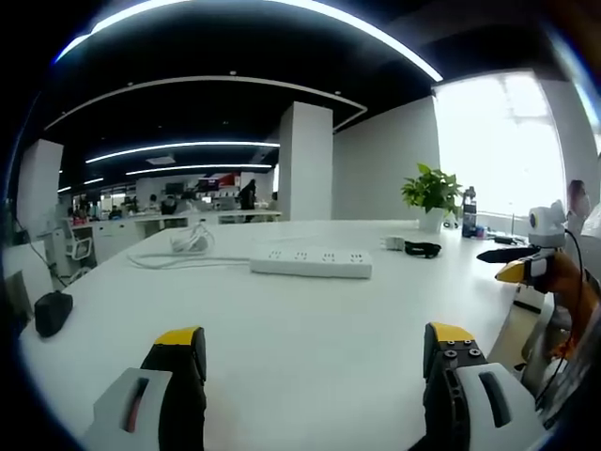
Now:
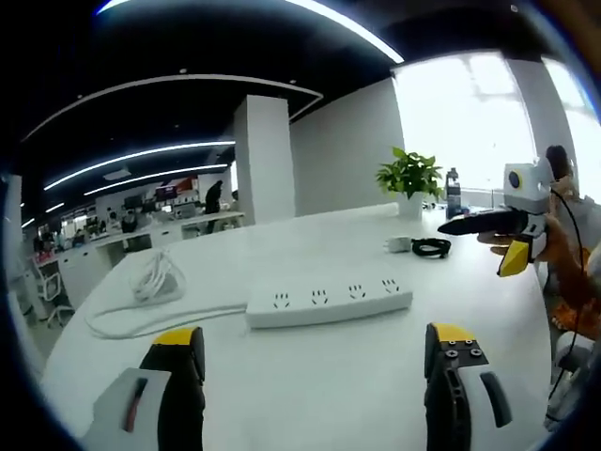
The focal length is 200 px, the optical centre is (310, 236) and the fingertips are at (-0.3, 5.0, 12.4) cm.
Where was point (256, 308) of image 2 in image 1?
[256, 257]
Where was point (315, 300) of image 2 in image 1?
[297, 257]
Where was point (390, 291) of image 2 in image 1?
[353, 261]
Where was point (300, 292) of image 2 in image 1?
[290, 252]
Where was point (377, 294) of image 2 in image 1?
[342, 261]
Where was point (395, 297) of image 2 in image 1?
[356, 265]
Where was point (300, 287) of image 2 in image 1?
[292, 249]
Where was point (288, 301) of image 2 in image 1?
[279, 256]
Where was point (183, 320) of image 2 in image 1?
[205, 263]
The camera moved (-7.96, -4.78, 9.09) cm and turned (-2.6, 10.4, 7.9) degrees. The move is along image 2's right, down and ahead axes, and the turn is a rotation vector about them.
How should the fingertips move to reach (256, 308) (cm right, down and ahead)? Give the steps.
In image 1: (256, 257)
Lens distortion: too large to triangulate
Depth by eye ~ 21.7 cm
Right of the camera ~ -6.2 cm
Down from the camera ~ 8.4 cm
From the fingertips = (right, down, depth) - fingertips = (-6.2, 8.4, 21.7) - (-0.3, 5.0, 12.4) = (-5.9, 3.4, 9.3) cm
Between the fingers? no
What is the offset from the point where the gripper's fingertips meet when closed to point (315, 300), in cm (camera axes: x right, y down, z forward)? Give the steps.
In image 1: (297, 257)
Lens distortion: small
With the camera's turn undone = (297, 257) rotated by (2.6, -10.4, -7.9) degrees = (262, 252)
Parallax in x = 262 - 315 = -53 px
Pixels from centre = 262 - 310 = -48 px
Depth = (focal length * move right - pixels from centre * move ahead) / parallax = (200 * (-7.96) - (-48) * 9.09) / (-53) = (-1592 - (-436.32)) / (-53) = -1155.68 / (-53) = 21.8 cm
Right of the camera ~ 0.6 cm
Down from the camera ~ 7.1 cm
From the fingertips = (right, down, depth) - fingertips = (0.6, 7.1, 21.8) - (-0.3, 5.0, 12.4) = (0.9, 2.1, 9.4) cm
Between the fingers? no
